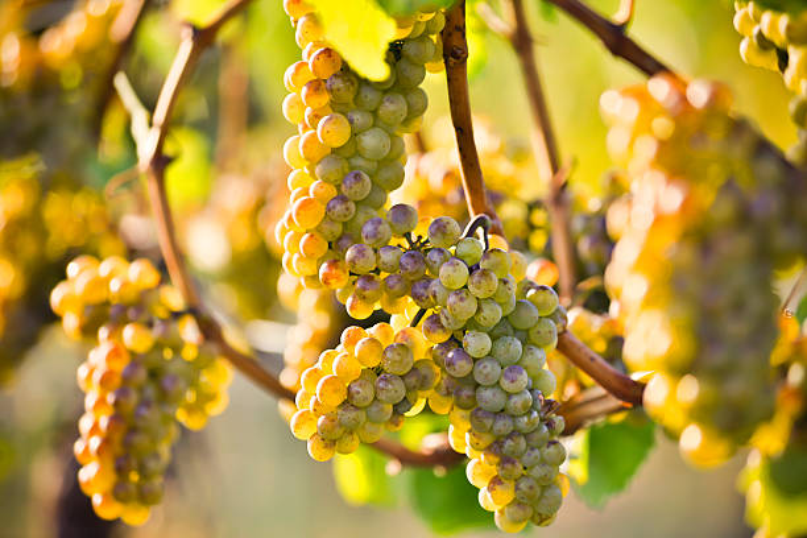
length the bunch of green grapes at column 135, row 380 please
Answer: 12.7 centimeters
Tell me the distance from the viewpoint to the green leaf at column 609, row 458.
Answer: 64.7 centimeters
How wide should I open the fingers to get around the bunch of green grapes at column 135, row 380?
Answer: 7.3 centimeters
Find the true width of the grape stem at column 600, row 369.
Answer: 0.9 centimeters
Quick one: depth of the grape stem at column 600, row 369?
Answer: 49.4 centimeters
Tell me the distance from the camera to the bunch of green grapes at column 135, row 380.
Answer: 58.7 centimeters
Checking: how far is the grape stem at column 600, row 369 from the green leaf at column 609, row 458?
Answer: 16.7 centimeters
